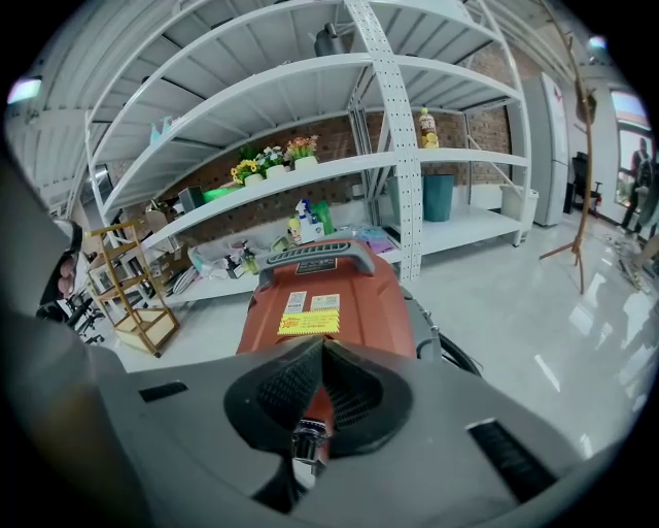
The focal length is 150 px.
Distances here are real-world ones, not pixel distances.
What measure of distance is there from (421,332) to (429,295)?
59.1 centimetres

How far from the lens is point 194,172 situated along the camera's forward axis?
1014 mm

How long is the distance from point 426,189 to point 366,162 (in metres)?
0.55

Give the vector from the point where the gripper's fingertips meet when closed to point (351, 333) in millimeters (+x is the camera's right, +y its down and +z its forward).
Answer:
(30, 11, 29)

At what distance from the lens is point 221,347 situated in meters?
0.67

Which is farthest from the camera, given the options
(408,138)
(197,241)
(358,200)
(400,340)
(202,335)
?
(197,241)

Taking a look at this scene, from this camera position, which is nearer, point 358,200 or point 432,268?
point 432,268

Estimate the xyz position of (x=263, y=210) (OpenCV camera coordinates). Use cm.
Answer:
(-53.5, -44.9, 122.2)

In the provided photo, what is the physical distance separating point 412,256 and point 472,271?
1.288ft

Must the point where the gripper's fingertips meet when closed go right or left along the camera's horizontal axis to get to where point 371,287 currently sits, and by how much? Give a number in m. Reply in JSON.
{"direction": "right", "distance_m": 0.057}

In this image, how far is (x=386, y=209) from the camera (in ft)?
3.80

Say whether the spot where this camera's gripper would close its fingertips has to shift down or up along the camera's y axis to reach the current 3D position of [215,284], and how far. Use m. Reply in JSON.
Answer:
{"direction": "down", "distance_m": 0.073}

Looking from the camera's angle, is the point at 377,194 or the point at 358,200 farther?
the point at 358,200

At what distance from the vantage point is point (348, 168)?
52.2 cm

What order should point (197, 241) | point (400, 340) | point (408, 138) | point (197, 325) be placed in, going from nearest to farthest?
point (400, 340) → point (408, 138) → point (197, 325) → point (197, 241)

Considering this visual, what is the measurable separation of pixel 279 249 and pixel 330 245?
0.79 m

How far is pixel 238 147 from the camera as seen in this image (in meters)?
0.94

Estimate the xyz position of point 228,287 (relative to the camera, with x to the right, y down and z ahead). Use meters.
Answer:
(-0.566, 0.132, 0.804)

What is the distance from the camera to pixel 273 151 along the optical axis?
0.67m

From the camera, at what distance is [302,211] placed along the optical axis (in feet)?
2.43

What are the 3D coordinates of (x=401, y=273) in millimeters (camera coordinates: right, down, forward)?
(378, 49, 745)

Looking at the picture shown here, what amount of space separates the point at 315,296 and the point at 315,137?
0.80 metres

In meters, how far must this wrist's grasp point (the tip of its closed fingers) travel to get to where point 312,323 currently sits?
0.04

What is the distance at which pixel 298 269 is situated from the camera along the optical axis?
0.721 feet

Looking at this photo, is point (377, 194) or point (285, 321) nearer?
point (285, 321)

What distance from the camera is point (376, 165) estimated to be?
514mm

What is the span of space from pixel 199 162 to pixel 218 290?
3.423 ft
